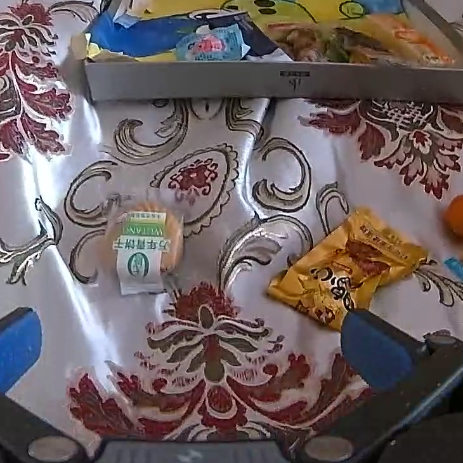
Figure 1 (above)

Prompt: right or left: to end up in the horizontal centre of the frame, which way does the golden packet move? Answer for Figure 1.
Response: left

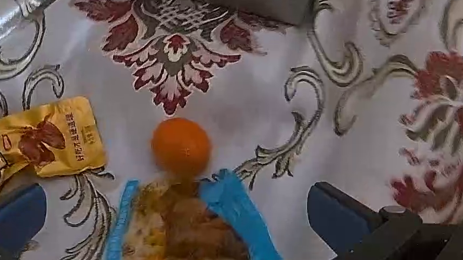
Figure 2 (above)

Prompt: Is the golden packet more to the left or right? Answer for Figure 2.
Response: left

